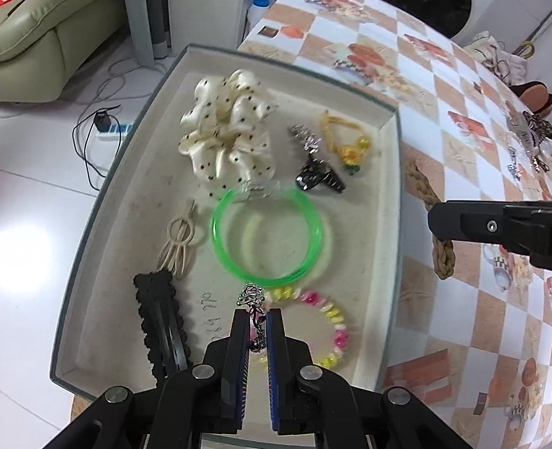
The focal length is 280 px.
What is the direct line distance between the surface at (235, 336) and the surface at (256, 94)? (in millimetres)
I get 167mm.

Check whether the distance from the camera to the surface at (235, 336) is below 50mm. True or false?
false

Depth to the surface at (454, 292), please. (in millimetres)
232mm, roughly.

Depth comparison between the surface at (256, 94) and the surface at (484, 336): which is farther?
The surface at (484, 336), it's more distant.

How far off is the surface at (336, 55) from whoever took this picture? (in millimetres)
302mm or so.

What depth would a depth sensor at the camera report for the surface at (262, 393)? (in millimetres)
Roughly 167mm.

